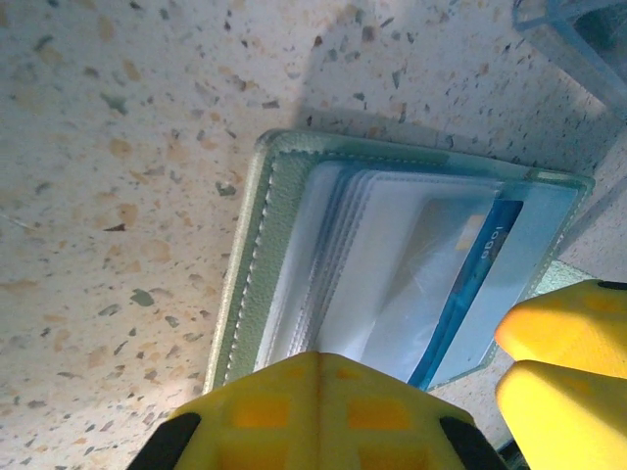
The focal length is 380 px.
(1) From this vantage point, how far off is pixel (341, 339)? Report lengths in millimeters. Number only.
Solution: 96
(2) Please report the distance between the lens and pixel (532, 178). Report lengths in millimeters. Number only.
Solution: 130
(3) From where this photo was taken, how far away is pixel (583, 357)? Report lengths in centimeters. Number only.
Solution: 11.6
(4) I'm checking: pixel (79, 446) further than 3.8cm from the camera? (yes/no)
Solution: yes
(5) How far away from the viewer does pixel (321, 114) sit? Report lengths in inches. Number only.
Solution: 3.0
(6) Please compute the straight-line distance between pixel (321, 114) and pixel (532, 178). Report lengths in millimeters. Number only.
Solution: 91
